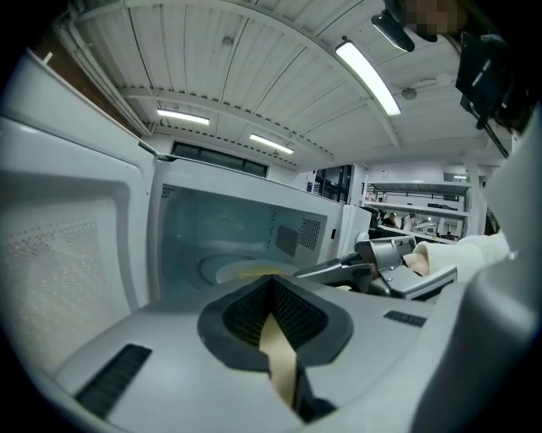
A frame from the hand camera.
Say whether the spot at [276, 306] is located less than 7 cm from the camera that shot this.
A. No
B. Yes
A
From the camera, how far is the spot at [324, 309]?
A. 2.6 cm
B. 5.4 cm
B
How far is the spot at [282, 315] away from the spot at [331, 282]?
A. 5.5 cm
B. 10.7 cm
A
